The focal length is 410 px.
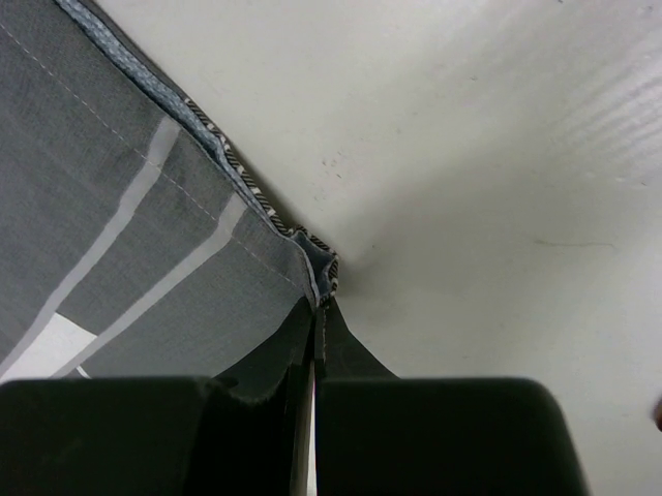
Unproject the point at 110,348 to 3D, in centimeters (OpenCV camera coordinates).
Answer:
(-12.3, 5.4, 22.4)

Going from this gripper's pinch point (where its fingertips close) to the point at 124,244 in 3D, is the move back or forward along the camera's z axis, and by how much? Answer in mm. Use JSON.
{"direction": "forward", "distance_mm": 20}

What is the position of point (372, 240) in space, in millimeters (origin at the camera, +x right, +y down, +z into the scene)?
(13, -4, 135)

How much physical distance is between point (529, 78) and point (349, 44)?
0.145 feet

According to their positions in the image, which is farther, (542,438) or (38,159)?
(38,159)

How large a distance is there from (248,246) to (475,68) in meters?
0.09

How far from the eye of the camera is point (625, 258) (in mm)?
113

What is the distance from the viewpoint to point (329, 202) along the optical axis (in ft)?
0.43

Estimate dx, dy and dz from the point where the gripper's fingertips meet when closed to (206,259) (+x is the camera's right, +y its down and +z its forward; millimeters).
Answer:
(-44, -16, 9)

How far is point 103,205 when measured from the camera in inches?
6.27

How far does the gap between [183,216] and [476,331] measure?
113mm

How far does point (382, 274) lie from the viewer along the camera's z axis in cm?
14.2

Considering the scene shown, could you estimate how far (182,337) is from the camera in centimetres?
19.4

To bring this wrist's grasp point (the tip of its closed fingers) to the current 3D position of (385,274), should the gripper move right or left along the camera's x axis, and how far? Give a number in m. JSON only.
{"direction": "right", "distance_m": 0.023}

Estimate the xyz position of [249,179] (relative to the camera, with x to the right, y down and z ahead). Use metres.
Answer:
(-0.027, -0.023, 0.133)

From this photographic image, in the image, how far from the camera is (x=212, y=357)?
0.637 feet

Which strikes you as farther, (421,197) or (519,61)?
(421,197)

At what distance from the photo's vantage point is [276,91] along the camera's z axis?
0.379 feet

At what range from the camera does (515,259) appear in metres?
0.12

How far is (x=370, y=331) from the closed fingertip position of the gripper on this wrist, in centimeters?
2.7

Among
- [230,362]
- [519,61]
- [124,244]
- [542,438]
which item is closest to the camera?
[542,438]

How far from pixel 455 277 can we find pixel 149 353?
16.4 cm

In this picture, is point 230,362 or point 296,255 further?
point 230,362

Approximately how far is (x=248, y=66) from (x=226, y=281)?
0.266 feet

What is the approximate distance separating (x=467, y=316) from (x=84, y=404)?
0.13 meters

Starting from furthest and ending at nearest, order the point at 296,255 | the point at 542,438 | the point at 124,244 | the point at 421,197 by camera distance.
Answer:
the point at 124,244 > the point at 296,255 > the point at 421,197 > the point at 542,438

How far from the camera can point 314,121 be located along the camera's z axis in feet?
0.39
